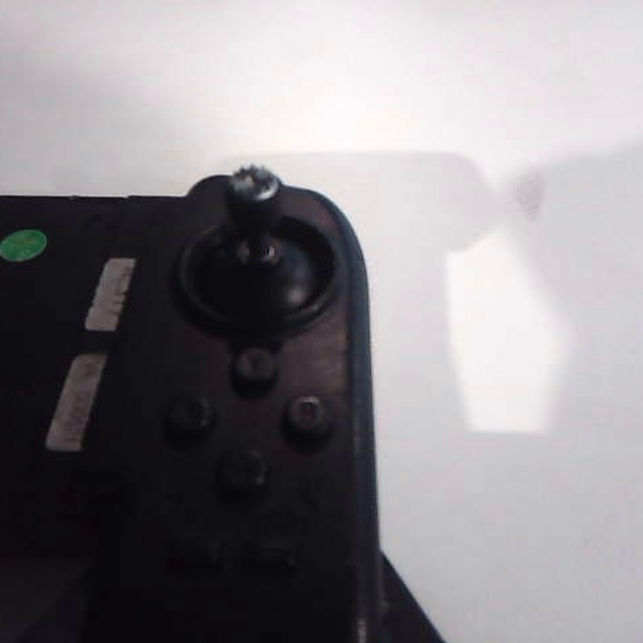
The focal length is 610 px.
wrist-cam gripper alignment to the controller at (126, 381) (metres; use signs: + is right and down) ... (-0.018, -0.024)
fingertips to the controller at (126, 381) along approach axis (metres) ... 0.013
